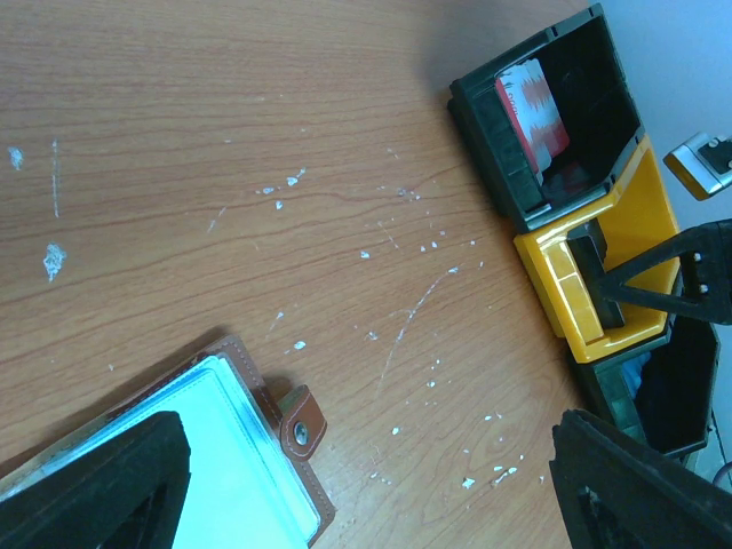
Input: Say whether the spot at pixel [678, 36] is located less than 30 cm from the camera that shot this. Reply YES or NO.
Output: NO
Input: the depth at the spot at pixel [276, 438]?
Output: About 19.4 cm.
Input: Give the depth of the spot at pixel [572, 402] relative to the camera.
Output: Around 39.4 cm.
Input: Camera-to-spot at pixel [46, 132] range?
Output: It's about 16.5 cm away.
Input: distance camera the spot at pixel [333, 223]
Output: Close to 24.8 cm.
